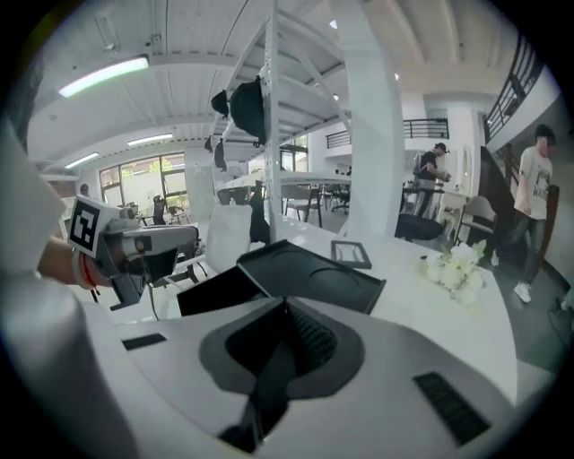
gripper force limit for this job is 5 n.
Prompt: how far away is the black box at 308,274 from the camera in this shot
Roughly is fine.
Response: I'd say 0.23 m.

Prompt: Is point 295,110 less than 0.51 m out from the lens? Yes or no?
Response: No

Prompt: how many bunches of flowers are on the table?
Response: just one

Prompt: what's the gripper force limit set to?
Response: 5 n

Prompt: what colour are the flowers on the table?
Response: white, maybe slightly yellowish

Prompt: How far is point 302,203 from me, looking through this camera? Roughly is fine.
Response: Maybe 1.60 m.

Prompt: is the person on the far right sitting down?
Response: no, they're on their feet.

